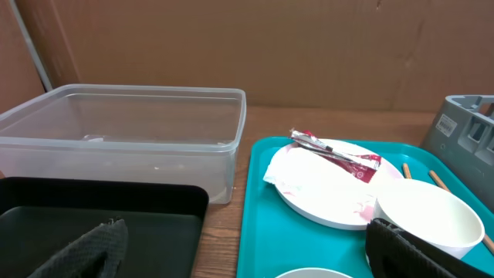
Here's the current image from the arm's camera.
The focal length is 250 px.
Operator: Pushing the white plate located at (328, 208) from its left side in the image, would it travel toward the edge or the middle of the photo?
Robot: the edge
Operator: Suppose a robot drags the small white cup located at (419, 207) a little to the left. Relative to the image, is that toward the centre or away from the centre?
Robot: toward the centre
